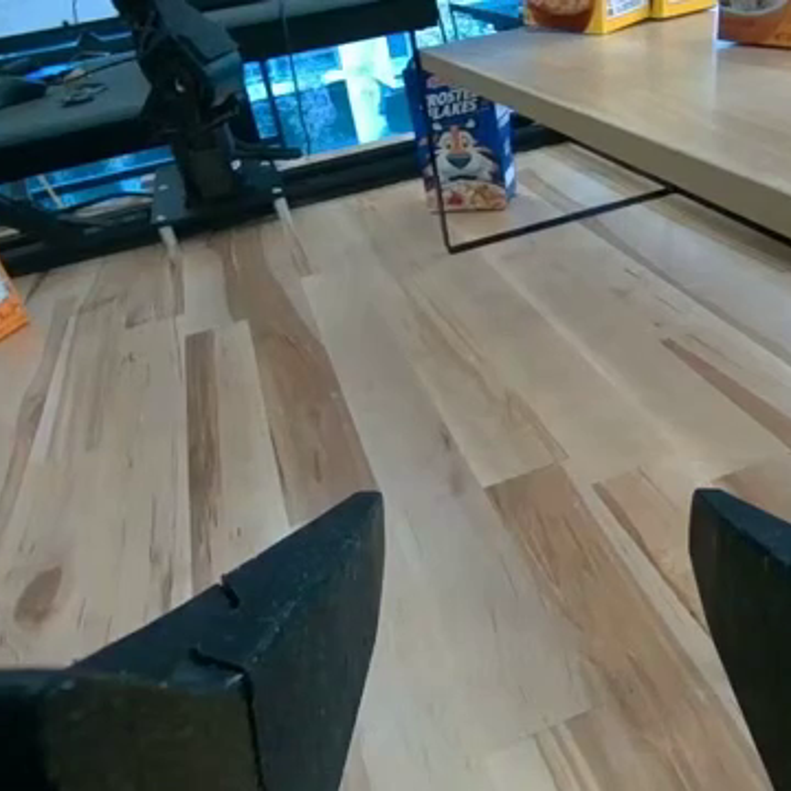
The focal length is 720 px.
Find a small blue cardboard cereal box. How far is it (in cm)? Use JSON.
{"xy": [458, 119], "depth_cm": 58.6}
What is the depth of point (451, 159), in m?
0.603
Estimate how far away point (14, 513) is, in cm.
36.0
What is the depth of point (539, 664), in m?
0.250
